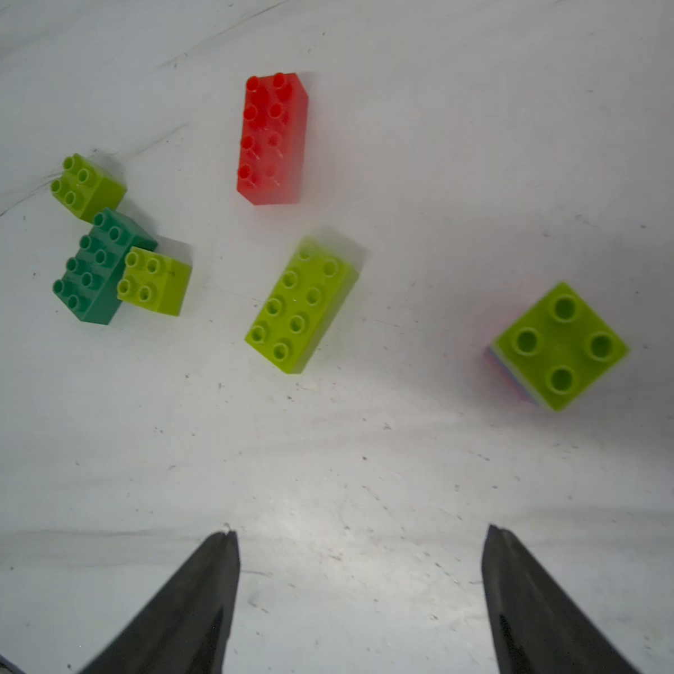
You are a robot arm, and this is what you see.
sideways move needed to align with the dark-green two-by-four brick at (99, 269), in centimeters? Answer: Roughly 16.5 cm to the left.
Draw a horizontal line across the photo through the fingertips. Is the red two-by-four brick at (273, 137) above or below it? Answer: In the photo, the red two-by-four brick at (273, 137) is above the fingertips.
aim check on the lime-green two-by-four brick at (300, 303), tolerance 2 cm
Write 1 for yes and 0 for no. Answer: 0
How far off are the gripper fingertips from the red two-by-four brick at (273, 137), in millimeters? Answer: 201 mm in a straight line.
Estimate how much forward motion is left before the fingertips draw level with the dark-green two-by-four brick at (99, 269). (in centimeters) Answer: 16.7 cm ahead.
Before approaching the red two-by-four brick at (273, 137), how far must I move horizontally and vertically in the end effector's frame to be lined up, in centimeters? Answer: The gripper should go 5.0 cm to the left and 8.6 cm up.
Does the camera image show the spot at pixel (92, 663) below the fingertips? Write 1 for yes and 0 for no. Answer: 1.
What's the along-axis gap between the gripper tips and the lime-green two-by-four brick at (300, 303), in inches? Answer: I'd say 4.9 in.
